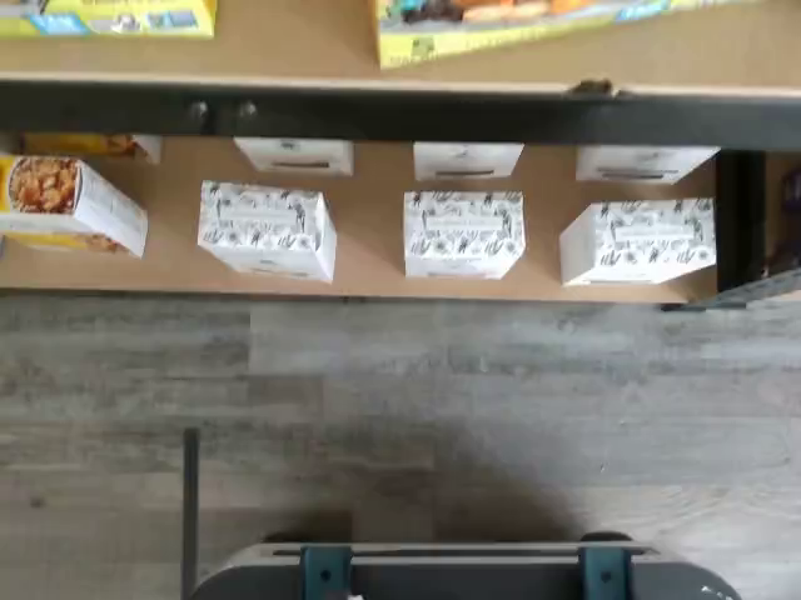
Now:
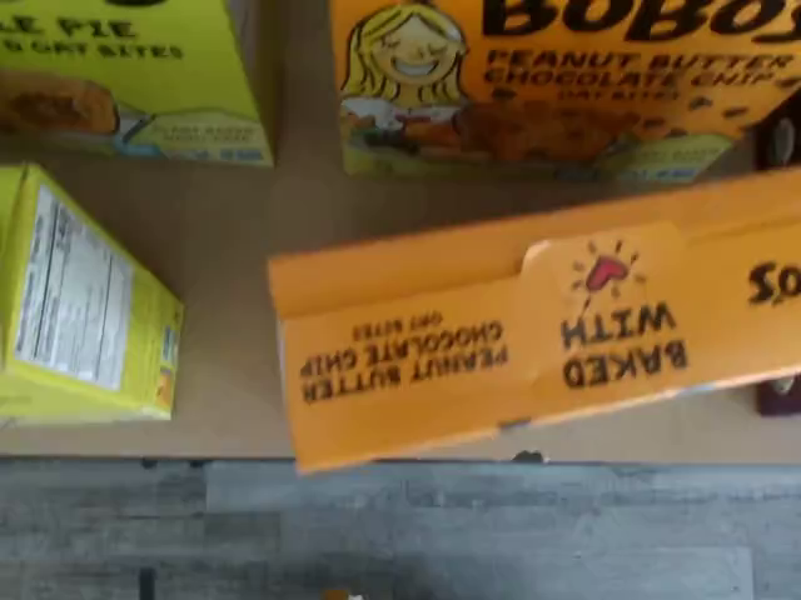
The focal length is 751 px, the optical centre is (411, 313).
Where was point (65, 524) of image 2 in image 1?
[111, 384]
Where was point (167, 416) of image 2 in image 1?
[210, 32]
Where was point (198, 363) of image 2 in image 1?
out of view
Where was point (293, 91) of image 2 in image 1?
out of view
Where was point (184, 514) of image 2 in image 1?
[227, 376]
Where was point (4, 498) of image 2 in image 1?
[50, 358]
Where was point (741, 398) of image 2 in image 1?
out of view
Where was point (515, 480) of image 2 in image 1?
[559, 348]
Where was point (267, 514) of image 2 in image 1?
[309, 378]
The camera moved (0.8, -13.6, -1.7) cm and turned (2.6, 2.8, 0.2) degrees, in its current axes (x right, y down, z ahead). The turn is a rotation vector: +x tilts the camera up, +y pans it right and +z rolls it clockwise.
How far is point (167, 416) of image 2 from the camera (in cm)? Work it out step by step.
Match in image 1: (210, 32)
Lens distortion: small
Corrected for the turn = (210, 32) rotated by (-2.6, -2.8, -0.2) degrees = (173, 67)
Parallax in y = 67 - 416 = -349 px
Pixels from centre = 67 - 313 = -246 px
Depth = (focal length · move down - pixels from centre · move ahead) / parallax = (751 · (-13.6) - (-246) · (-1.7)) / (-349) = (-10213.6 - 418.2) / (-349) = -10631.8 / (-349) = 30.5 cm
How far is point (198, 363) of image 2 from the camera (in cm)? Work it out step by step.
Match in image 1: out of view, so can't triangulate
Depth by eye ≈ 31.8 cm
